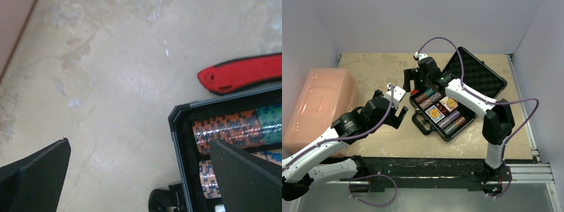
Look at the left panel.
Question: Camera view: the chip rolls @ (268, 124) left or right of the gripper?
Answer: right

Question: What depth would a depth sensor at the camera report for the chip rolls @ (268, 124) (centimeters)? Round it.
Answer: 25

